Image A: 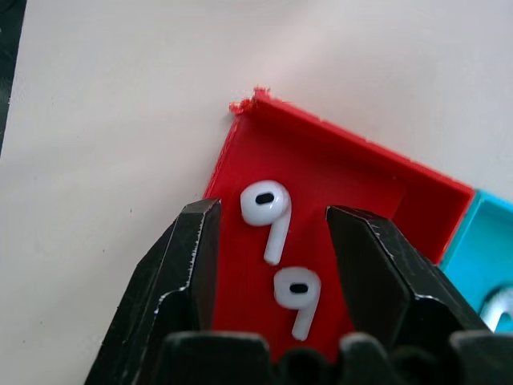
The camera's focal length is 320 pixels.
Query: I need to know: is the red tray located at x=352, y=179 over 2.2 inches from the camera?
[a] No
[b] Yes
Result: [b]
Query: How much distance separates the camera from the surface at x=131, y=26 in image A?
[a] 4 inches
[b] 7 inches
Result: [a]
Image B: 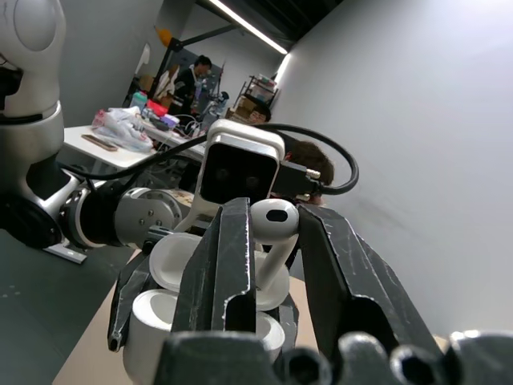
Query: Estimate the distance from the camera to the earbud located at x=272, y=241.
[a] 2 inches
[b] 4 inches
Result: [b]
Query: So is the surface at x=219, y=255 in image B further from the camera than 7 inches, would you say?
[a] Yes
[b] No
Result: [b]
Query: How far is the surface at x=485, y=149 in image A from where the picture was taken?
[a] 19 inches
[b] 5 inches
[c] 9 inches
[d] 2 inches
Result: [b]
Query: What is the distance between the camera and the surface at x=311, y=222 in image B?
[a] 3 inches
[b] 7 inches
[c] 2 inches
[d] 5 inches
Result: [a]
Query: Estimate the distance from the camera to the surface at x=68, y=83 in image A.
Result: 4 inches
